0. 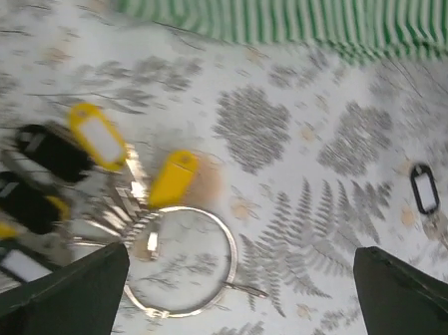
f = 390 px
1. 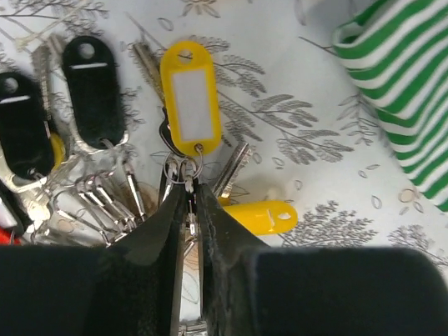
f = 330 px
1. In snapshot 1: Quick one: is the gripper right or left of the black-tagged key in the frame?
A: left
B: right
B: right
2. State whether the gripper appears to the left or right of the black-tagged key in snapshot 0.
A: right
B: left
A: right
